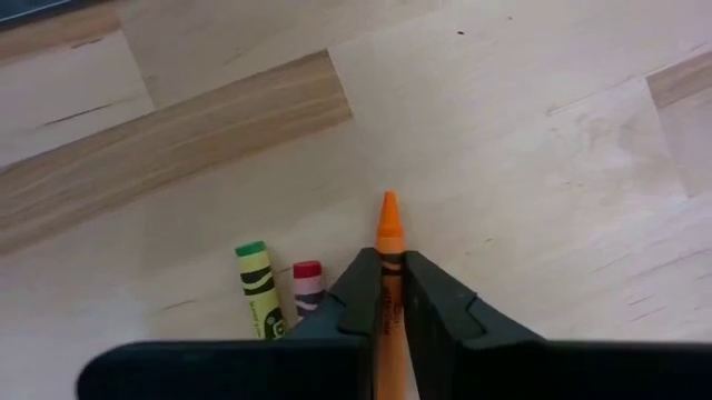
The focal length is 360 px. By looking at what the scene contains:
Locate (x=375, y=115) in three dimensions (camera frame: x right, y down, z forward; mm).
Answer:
(5, -27, 109)

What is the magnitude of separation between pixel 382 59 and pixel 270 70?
0.110 ft

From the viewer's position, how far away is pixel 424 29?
11.0 cm

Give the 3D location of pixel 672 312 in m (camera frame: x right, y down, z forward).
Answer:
(0.107, 0.038, 0.122)

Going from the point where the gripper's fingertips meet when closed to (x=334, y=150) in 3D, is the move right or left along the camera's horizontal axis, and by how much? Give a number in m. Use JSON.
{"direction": "left", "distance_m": 0.018}

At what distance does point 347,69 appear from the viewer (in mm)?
108

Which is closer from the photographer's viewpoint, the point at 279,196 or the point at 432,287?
the point at 432,287

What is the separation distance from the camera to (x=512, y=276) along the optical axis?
11.6cm

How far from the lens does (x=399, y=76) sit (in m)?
0.110

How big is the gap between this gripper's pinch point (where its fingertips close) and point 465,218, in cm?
2.8

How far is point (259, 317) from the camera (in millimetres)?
102

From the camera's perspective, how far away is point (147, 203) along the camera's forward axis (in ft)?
0.339

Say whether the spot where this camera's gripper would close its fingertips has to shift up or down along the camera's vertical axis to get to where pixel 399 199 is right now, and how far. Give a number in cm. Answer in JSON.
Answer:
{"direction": "up", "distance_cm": 2.0}

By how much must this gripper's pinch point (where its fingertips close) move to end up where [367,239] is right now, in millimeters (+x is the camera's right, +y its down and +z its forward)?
(-8, -8, 1)

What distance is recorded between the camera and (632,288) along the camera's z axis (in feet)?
0.395

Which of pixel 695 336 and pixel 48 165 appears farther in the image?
pixel 695 336

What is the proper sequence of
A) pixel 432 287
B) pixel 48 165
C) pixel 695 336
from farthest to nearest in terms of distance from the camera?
pixel 695 336 > pixel 48 165 > pixel 432 287

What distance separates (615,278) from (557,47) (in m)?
0.079

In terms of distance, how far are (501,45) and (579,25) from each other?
0.091 ft

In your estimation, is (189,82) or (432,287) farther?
(189,82)

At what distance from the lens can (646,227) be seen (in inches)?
4.74

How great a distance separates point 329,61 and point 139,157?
62 mm

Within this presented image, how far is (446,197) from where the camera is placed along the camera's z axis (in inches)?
4.43

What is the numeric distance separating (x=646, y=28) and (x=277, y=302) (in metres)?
0.148

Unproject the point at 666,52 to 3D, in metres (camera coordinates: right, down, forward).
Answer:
(0.103, -0.051, 0.120)

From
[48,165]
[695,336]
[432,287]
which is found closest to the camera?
[432,287]
